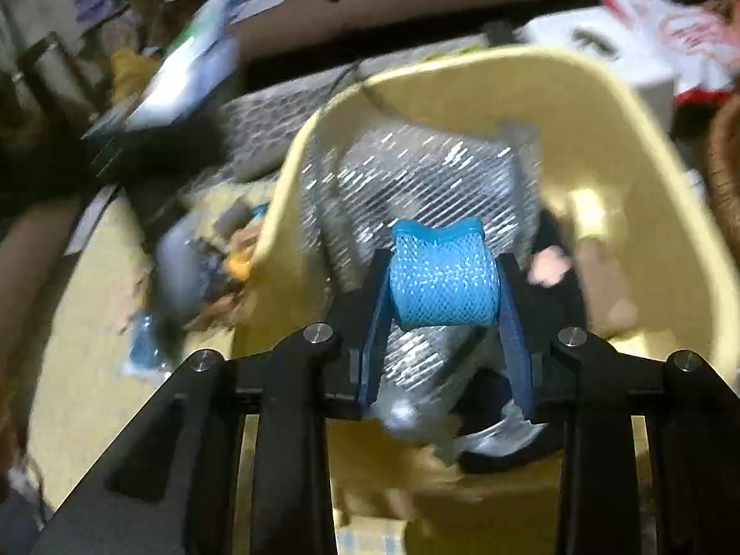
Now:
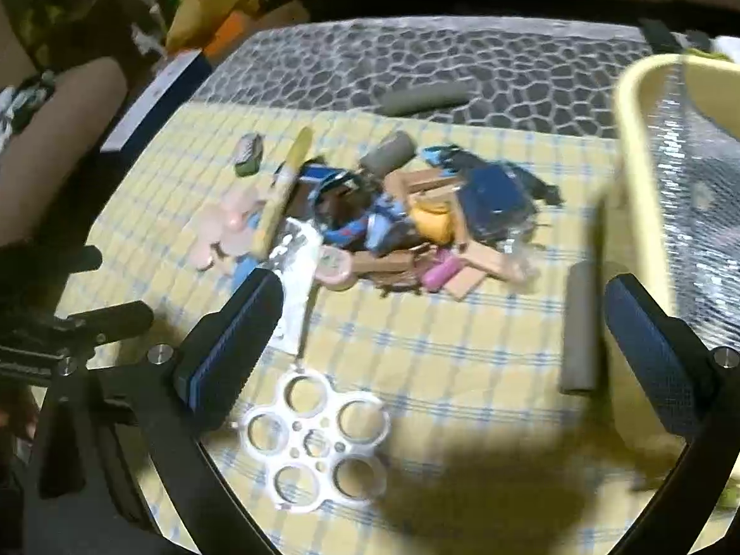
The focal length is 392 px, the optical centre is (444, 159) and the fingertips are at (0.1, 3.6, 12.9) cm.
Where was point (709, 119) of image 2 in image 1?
[425, 126]
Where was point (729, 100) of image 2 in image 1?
[463, 97]
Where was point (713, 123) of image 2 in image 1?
[432, 128]
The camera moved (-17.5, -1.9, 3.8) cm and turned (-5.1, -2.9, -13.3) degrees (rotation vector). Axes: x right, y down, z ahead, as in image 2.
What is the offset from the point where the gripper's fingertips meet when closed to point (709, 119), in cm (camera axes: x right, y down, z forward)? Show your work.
Same point in image 1: (425, 126)
Lens distortion: too large to triangulate
Depth ≈ 22.5 cm
Right of the camera ≈ 18.3 cm
Down from the camera ≈ -2.8 cm
From the fingertips = (right, down, depth) − fingertips = (18.3, -2.8, 22.5) − (0.1, 3.6, 12.9) = (18.2, -6.4, 9.6) cm
Would the fingertips close on that exact spot? no
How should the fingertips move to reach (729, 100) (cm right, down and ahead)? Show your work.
Same point in image 1: (463, 97)
Lens distortion: too large to triangulate
Depth ≈ 23.6 cm
Right of the camera ≈ 21.6 cm
Down from the camera ≈ -4.5 cm
From the fingertips = (right, down, depth) − fingertips = (21.6, -4.5, 23.6) − (0.1, 3.6, 12.9) = (21.5, -8.1, 10.7) cm
Would the fingertips close on that exact spot? no
